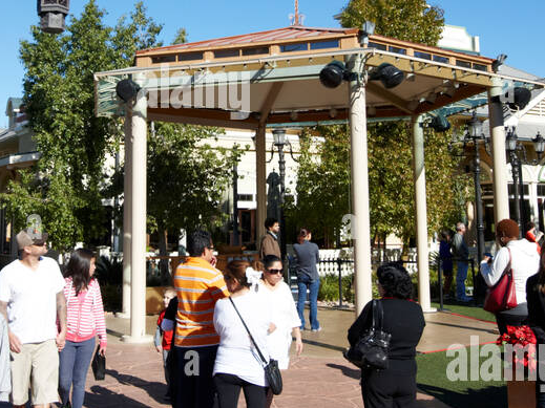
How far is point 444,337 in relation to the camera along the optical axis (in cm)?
1318

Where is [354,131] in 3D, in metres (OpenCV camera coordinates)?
(1.23, -1.13, 11.65)

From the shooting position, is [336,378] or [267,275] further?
[336,378]

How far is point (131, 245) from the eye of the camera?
12.5 m

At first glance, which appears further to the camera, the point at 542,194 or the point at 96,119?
the point at 542,194

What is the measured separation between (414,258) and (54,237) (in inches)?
443

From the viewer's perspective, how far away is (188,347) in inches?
241

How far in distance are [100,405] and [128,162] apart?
17.4 feet

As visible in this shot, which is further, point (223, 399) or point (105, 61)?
point (105, 61)

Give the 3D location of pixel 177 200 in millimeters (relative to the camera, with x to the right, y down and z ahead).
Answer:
(-2648, -103, 20574)

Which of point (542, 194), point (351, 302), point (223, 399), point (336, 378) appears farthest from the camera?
point (542, 194)

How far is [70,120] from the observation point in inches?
774

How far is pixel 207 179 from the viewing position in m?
21.1

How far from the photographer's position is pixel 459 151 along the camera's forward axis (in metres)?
24.6

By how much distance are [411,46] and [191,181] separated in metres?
10.1

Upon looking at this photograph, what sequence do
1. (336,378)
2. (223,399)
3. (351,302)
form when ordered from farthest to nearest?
(351,302) → (336,378) → (223,399)

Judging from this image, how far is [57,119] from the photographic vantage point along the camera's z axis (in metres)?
19.6

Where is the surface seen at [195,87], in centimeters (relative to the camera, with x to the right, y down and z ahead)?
(-134, -202, 1273)

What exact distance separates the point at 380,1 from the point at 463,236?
6905 mm

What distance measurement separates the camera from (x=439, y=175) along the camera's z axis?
68.2ft

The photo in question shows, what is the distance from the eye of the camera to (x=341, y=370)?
1040 cm

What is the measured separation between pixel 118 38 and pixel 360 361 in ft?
56.8

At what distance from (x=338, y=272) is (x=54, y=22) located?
1197 centimetres
